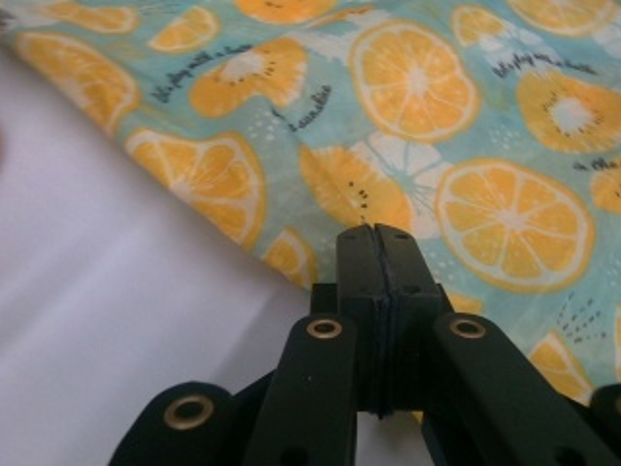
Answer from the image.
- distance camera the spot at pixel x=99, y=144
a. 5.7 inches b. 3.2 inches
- a.
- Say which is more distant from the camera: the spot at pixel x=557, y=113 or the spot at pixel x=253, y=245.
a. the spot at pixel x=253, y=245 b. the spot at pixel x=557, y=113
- b.
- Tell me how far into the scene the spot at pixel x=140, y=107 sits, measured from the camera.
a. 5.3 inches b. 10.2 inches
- a.
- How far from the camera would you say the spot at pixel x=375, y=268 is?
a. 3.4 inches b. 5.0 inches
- a.
